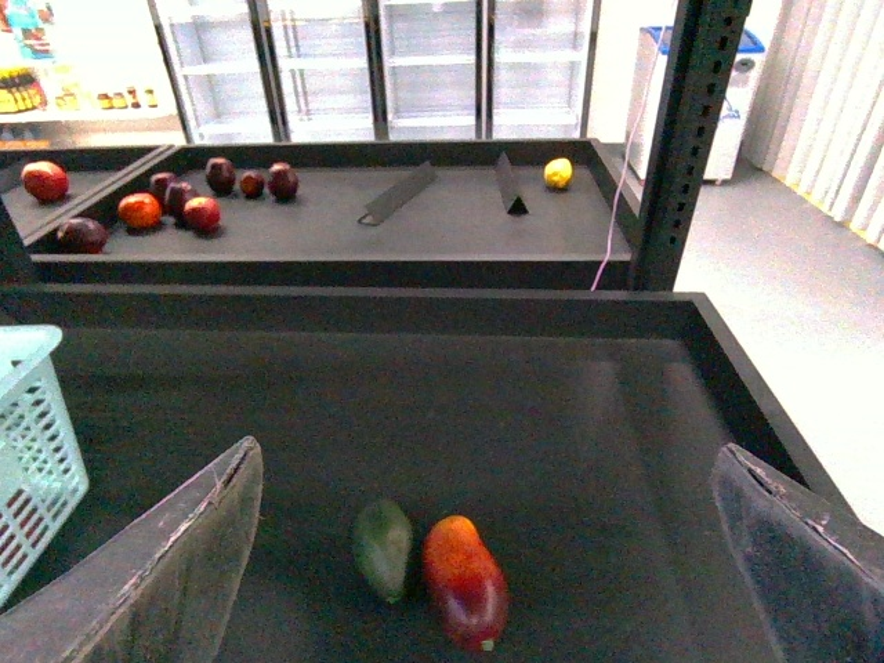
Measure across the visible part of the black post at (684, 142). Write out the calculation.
Actual span ≈ 7.1 cm
Endpoints: (654, 134), (709, 149)
Span in the image = √((709 - 654)² + (149 - 134)²) = 57 px
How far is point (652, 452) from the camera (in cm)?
63.4
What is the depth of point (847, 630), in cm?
7.1
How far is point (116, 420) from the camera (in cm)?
68.3
